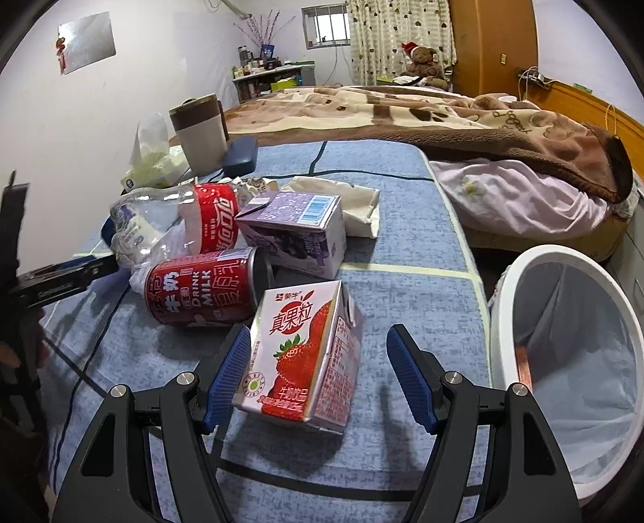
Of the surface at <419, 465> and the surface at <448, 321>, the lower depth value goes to the surface at <419, 465>.
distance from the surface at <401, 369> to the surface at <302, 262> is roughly 0.104 metres
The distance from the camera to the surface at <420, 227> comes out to 0.209 metres.
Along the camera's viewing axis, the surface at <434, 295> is 0.158 metres out.
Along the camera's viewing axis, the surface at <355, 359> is 0.122 metres out.
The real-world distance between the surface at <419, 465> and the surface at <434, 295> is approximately 0.111 metres.
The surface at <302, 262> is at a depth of 0.174 metres.
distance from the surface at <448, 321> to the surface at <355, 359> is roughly 0.070 metres
